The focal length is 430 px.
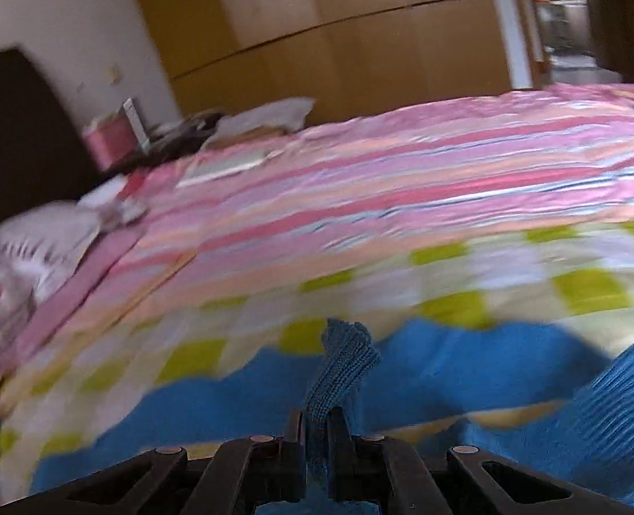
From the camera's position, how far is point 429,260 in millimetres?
388

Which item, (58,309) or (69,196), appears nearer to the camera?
(58,309)

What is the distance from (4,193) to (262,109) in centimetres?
90.2

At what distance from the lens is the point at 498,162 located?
0.563 meters

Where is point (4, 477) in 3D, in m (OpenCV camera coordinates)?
(-0.296, 0.193, 0.283)

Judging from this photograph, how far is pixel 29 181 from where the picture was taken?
998 mm

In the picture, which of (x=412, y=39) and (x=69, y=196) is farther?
(x=412, y=39)

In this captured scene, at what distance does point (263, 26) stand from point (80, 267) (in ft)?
5.514

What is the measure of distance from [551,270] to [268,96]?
1.977 metres

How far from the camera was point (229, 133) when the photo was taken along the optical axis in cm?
129.9

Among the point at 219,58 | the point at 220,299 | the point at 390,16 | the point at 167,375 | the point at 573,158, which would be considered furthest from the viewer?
the point at 219,58

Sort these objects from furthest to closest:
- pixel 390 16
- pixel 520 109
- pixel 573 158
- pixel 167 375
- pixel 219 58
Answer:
1. pixel 219 58
2. pixel 390 16
3. pixel 520 109
4. pixel 573 158
5. pixel 167 375

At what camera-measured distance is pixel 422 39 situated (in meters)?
1.819

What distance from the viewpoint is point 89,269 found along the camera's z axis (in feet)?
2.137

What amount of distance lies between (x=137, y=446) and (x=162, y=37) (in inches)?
87.10

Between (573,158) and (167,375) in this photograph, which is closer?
(167,375)

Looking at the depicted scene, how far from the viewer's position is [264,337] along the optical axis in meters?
0.363

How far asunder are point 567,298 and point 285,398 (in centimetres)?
21.9

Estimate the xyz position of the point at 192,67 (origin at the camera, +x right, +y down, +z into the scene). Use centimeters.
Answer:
(-63.1, -100.0, 200.7)

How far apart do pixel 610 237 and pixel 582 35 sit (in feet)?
17.093

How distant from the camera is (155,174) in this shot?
116.3cm

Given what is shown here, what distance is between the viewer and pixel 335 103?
203.6cm

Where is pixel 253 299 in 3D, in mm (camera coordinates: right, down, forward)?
(-65, 42, 433)
